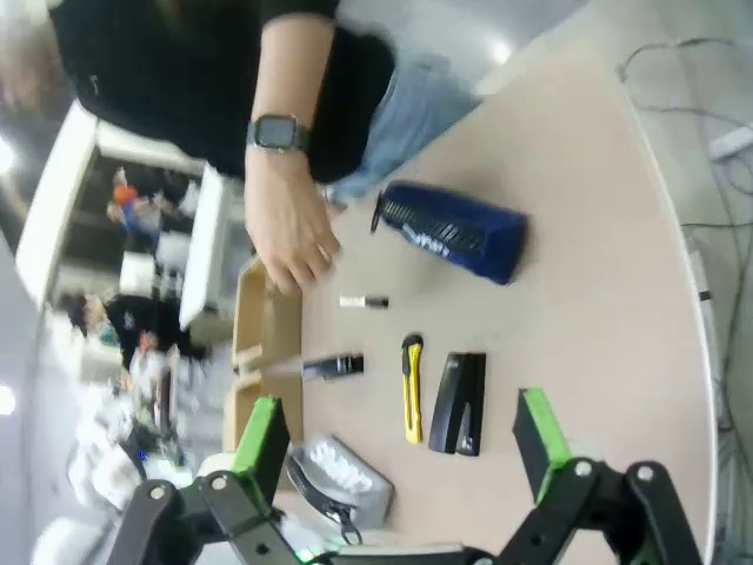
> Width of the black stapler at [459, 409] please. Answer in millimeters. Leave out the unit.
51
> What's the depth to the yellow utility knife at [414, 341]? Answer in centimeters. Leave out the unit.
56.1
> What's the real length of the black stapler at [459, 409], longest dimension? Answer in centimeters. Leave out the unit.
11.2
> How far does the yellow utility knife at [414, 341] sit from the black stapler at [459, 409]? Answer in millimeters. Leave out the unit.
138
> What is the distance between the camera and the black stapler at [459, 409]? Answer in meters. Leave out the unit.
0.443
